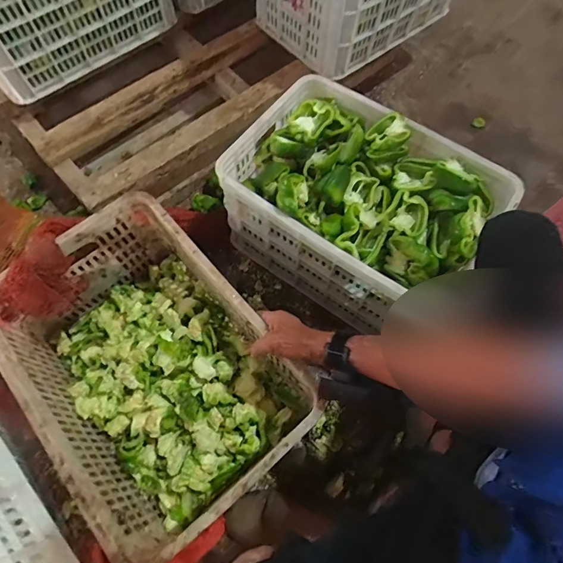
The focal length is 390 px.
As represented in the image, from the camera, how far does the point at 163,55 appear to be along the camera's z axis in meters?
1.229

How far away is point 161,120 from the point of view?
112.4cm

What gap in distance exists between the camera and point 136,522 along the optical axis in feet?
1.951

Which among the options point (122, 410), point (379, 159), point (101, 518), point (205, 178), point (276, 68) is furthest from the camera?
point (276, 68)

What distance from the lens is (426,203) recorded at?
76.4 cm

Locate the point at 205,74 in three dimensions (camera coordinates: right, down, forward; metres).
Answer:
(-0.217, -0.589, 1.107)

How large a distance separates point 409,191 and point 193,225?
51.0 cm

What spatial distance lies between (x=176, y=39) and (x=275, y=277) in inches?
31.55

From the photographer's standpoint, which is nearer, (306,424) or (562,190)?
(306,424)

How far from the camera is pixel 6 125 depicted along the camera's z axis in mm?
1118

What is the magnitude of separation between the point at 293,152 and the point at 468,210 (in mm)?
345

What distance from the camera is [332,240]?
2.321 feet

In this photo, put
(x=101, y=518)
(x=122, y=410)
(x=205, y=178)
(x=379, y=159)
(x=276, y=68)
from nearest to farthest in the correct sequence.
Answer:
1. (x=101, y=518)
2. (x=122, y=410)
3. (x=379, y=159)
4. (x=205, y=178)
5. (x=276, y=68)

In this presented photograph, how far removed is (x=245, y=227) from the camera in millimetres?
865

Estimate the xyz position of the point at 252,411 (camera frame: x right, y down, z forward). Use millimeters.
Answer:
(-52, 229, 685)

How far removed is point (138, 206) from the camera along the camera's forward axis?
0.737 metres

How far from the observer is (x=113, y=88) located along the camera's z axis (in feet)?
3.919

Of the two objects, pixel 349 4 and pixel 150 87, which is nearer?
pixel 349 4

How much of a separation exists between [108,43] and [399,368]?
41.71 inches

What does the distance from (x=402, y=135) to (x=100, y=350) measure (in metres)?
0.735

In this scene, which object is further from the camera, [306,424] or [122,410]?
[122,410]

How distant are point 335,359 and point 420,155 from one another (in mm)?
529

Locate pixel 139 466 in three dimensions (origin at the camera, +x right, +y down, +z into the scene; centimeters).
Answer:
(-25.2, 32.9, 69.3)
